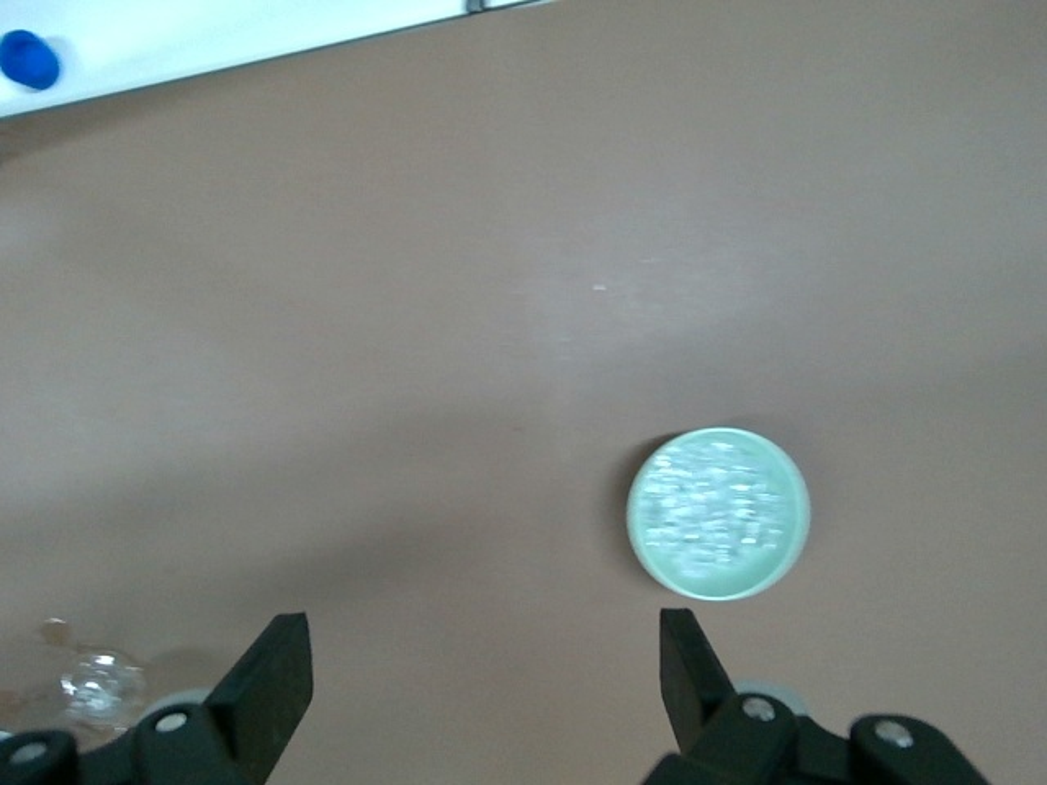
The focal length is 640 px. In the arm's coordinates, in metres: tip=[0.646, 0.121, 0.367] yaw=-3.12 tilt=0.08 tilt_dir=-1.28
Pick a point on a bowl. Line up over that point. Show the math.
Bowl: pixel (718, 514)
Going straight down, the gripper lands at: (520, 449)
Offset right in the image ≈ 0.161 m
Offset up in the image ≈ -0.052 m
Image right, in the arm's axes = (cos(yaw), sin(yaw)) = (cos(-3.12), sin(-3.12)) = (-1.000, -0.022)
Image up, in the arm's axes = (-sin(yaw), cos(yaw)) = (0.022, -1.000)
Move = offset right × image right + offset up × image up = 0.161 × (-1.000, -0.022) + (-0.052) × (0.022, -1.000) = (-0.162, 0.048) m
Goal = tip + move = (0.646, 0.121) + (-0.162, 0.048) = (0.484, 0.169) m
Length of the move = √((-0.162)² + 0.048²) = 0.169 m
Lined up already (within 0.02 m)? 0.169 ≥ 0.02, so no
